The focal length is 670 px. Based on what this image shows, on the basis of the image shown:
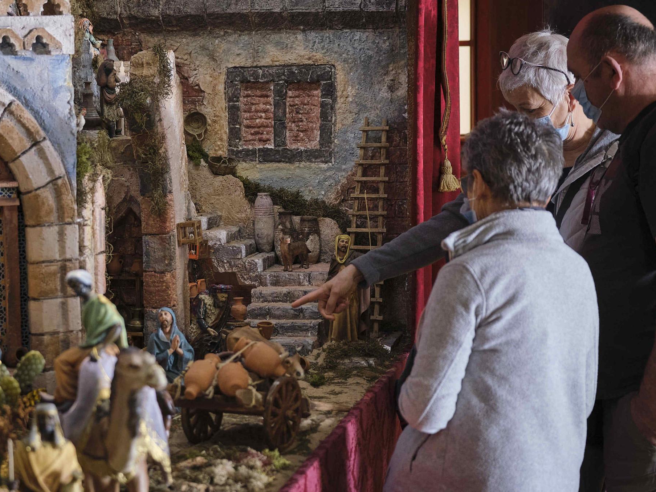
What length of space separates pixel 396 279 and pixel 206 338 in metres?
2.18

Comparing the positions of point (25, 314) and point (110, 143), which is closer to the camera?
point (25, 314)

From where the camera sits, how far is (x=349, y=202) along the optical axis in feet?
21.9

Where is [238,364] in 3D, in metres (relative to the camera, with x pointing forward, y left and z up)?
(2.43, 0.32, -0.43)

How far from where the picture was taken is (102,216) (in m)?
4.48

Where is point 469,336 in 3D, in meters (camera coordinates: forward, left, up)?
(1.58, -0.33, -0.21)

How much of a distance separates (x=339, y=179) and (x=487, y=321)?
5.19m

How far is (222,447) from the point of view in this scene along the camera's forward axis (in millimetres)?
2508

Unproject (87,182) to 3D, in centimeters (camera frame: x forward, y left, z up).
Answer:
(409, 146, 39)

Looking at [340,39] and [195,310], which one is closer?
[195,310]

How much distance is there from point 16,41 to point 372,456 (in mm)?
2957

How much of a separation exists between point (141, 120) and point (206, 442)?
12.8ft

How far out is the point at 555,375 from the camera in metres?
1.64

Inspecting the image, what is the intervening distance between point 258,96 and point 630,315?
17.5 ft

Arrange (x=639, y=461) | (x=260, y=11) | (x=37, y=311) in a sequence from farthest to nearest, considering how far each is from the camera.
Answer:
(x=260, y=11) → (x=37, y=311) → (x=639, y=461)

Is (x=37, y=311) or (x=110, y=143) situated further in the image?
(x=110, y=143)

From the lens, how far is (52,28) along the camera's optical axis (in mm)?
3832

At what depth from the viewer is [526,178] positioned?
165cm

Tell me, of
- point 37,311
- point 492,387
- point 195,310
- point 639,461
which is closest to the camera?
point 492,387

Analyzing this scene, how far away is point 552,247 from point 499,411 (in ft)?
1.37

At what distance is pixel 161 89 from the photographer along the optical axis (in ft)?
19.6

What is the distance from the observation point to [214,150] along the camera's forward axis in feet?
23.0

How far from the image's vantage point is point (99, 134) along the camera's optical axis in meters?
4.72
